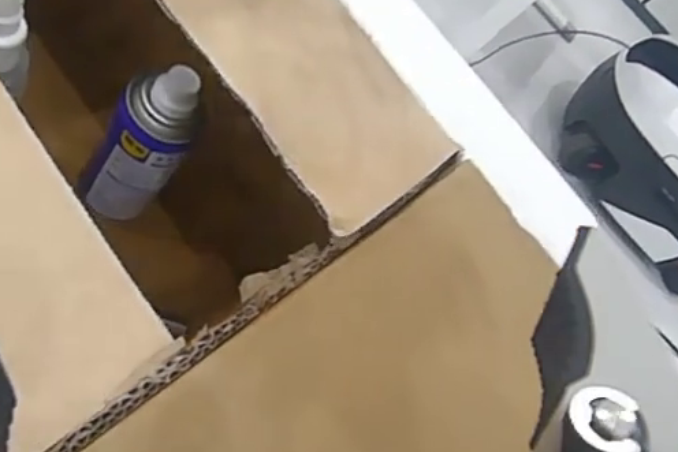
If this photo were printed as a transparency, would the small bottle @ (x=155, y=120) appear on the right or left when viewed face-down?

Right

Which vertical edge of the frame is not the closest one to the small bottle @ (x=155, y=120), left or right?

Right

